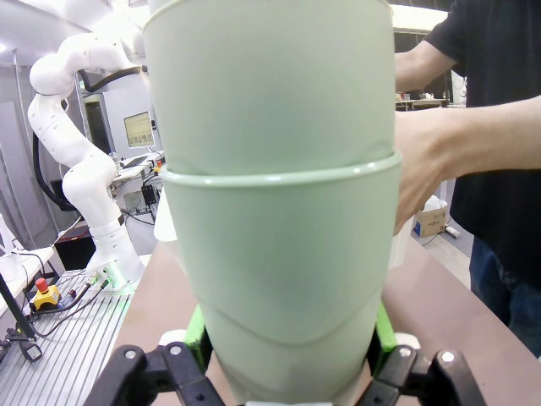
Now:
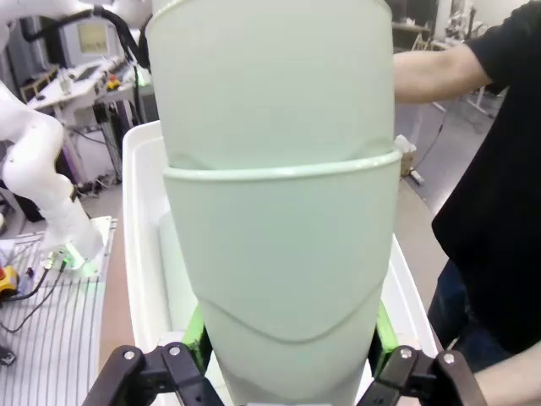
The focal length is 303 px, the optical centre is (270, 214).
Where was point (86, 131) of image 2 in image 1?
[135, 213]
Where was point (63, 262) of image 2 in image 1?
[106, 281]
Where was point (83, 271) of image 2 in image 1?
[123, 291]
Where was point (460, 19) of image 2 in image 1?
hidden
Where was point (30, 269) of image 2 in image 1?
[72, 290]
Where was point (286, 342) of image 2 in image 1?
moved
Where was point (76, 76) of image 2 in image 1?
[124, 164]
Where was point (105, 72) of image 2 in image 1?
[151, 160]
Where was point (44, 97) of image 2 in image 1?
hidden
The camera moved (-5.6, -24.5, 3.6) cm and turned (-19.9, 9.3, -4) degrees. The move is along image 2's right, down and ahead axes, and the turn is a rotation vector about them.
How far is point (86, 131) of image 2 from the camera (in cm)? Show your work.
Same point in image 1: (135, 213)
Lens distortion: too large to triangulate
Estimated depth ≈ 204.4 cm
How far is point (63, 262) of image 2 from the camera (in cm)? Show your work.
Same point in image 1: (106, 281)
Lens distortion: too large to triangulate
Estimated depth ≈ 70.5 cm
